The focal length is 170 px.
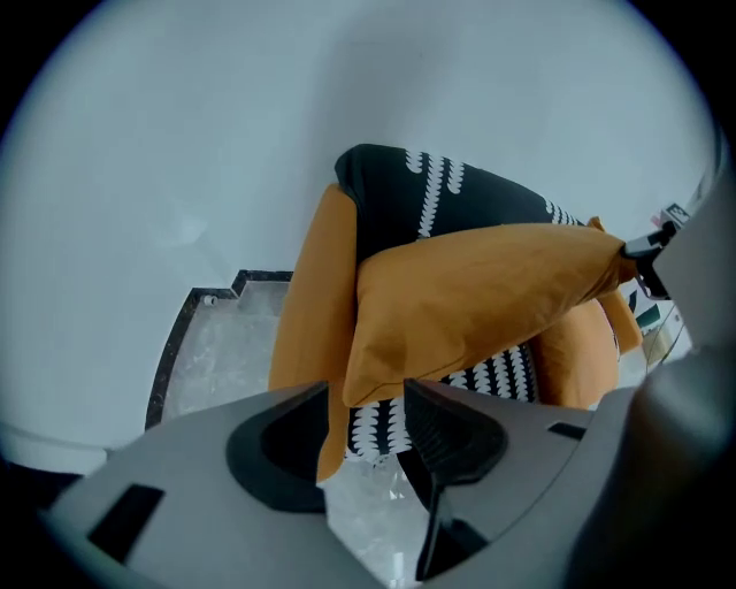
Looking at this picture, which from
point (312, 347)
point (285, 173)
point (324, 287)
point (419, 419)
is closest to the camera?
point (419, 419)

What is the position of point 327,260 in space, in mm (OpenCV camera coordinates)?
(-65, -60, 296)

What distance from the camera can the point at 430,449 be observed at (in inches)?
2.39

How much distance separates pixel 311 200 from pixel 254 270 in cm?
50.6

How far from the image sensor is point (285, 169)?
1.453 feet

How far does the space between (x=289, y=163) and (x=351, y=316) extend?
0.507 meters

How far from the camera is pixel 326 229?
0.345 metres

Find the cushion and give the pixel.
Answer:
(483, 288)

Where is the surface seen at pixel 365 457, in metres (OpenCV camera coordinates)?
(0.002, 0.341, 0.287)

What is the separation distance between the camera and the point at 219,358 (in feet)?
2.132

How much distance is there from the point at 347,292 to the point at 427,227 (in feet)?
1.306

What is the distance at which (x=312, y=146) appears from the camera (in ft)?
1.319

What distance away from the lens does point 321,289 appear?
26.0 cm

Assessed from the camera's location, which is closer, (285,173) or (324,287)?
(324,287)

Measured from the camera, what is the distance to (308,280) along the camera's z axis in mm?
265

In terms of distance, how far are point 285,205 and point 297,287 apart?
0.451 metres

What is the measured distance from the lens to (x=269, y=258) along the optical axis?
722 millimetres

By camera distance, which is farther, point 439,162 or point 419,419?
point 439,162
